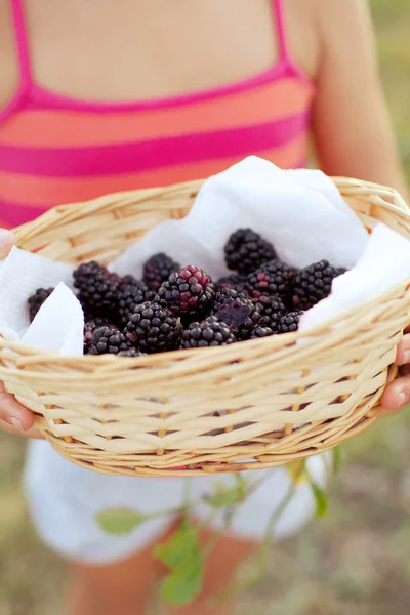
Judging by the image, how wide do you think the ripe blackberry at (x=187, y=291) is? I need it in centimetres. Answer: My estimate is 2.3cm.
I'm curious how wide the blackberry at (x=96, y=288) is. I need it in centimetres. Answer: The blackberry at (x=96, y=288): about 2.4cm.
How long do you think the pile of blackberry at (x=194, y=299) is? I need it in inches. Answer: It's 6.2in long.
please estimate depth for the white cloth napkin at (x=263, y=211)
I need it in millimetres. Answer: Looks like 588mm.
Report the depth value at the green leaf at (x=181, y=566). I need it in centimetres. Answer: It's about 58.6cm away.
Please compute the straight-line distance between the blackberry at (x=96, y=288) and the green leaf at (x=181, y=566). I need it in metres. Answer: I'd say 0.159m.
